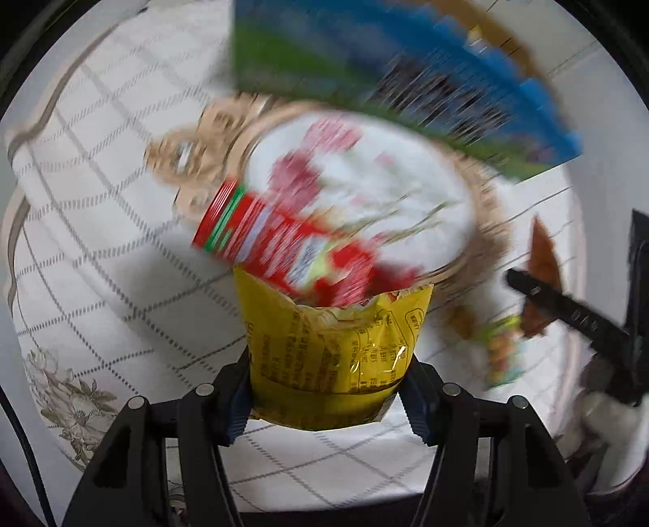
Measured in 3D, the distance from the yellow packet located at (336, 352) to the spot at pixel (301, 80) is 21.0 centimeters.
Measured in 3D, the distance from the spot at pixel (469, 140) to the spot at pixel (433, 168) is 7.0 centimeters.
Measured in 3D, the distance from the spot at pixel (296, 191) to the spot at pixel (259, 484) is 29.4 centimeters.
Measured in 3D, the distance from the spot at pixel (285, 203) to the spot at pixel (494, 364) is 29.5 centimeters.
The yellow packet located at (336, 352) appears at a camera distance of 7.5 centimeters.
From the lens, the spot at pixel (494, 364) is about 24.2 centimeters away.
